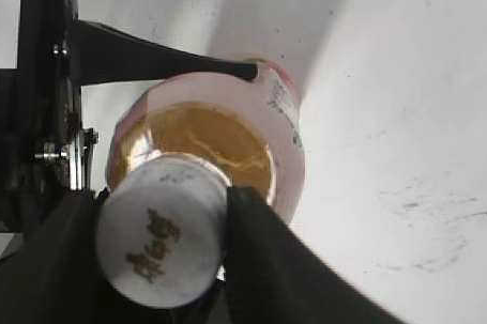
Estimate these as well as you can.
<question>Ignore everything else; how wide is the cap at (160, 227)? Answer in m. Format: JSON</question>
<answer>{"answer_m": 0.026}</answer>
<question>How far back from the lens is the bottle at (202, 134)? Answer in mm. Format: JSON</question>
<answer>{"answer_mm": 149}</answer>
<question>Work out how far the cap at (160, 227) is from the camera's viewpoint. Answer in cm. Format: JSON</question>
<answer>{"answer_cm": 10.9}</answer>
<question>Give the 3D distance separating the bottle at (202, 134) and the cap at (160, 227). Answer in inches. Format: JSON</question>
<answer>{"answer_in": 1.8}</answer>
